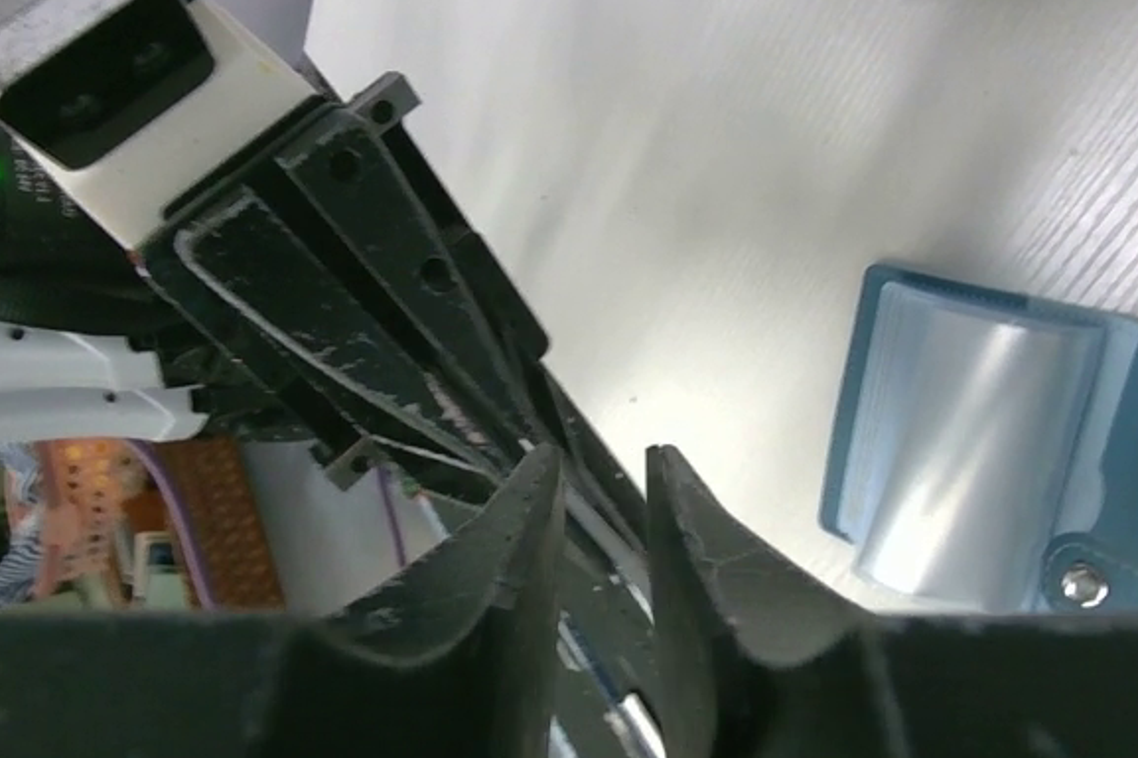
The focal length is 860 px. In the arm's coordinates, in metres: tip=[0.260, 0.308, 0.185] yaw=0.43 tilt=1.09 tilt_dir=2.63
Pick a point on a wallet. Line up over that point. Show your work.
Wallet: pixel (1060, 449)
Where the gripper would land: (1002, 388)
Error right in the image ≈ 0.014 m
Error up in the image ≈ -0.017 m
Image right, in the arm's axes = (cos(yaw), sin(yaw)) = (cos(0.43), sin(0.43)) = (0.909, 0.417)
Image up, in the arm's axes = (-sin(yaw), cos(yaw)) = (-0.417, 0.909)
Move = error right * image right + error up * image up = 0.014 * (0.909, 0.417) + (-0.017) * (-0.417, 0.909) = (0.020, -0.010) m
Goal = tip + move = (0.260, 0.308) + (0.020, -0.010) = (0.280, 0.298) m
Length of the move = sqrt(0.020^2 + (-0.010)^2) = 0.022 m
Lined up already (within 0.02 m)? 0.022 >= 0.02, so no
